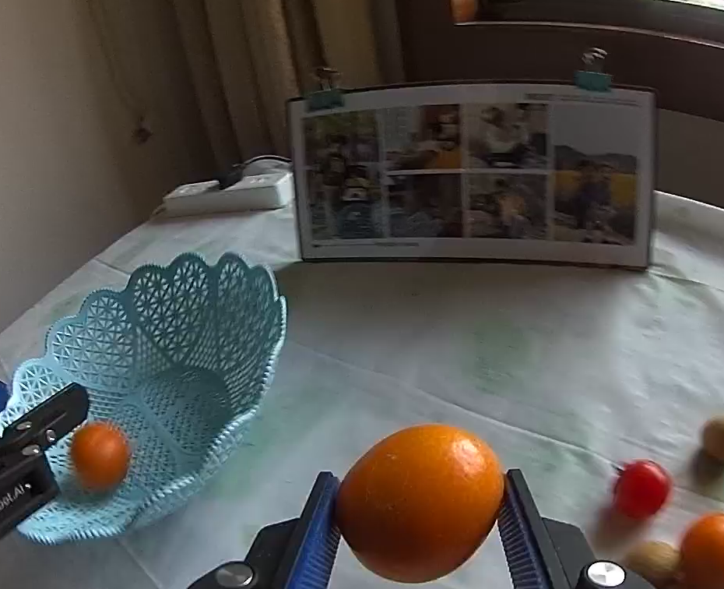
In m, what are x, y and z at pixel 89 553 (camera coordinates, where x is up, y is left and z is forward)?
(-0.137, 0.160, 0.210)

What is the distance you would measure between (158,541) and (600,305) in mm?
314

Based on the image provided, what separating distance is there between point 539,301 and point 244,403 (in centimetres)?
20.7

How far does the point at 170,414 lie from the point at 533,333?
0.241 meters

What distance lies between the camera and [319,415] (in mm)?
268

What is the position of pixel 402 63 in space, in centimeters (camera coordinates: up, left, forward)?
(42.9, -6.3, 81.2)

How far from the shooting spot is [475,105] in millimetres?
339

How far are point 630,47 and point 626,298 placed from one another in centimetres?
48.5

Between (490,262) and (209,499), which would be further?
(490,262)

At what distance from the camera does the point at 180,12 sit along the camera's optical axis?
766 millimetres

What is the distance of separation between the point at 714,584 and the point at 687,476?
0.074 m

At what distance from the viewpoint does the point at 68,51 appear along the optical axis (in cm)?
67.7

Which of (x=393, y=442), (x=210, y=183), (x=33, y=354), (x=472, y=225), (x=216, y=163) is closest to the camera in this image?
(x=393, y=442)

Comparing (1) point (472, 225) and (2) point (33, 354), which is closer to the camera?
(1) point (472, 225)

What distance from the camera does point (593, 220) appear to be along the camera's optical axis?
33.3 cm

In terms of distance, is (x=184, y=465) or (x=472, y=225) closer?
(x=184, y=465)

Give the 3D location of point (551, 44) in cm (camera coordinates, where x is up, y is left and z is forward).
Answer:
(39.9, -27.5, 62.8)

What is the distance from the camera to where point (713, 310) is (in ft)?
0.898

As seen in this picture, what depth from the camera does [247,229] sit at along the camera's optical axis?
0.513m

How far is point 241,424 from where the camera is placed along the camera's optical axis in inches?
7.74

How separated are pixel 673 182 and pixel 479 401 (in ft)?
1.820

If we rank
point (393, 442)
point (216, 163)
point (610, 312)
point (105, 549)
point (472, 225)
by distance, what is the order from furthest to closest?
point (216, 163), point (472, 225), point (610, 312), point (105, 549), point (393, 442)

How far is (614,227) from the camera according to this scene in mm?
329
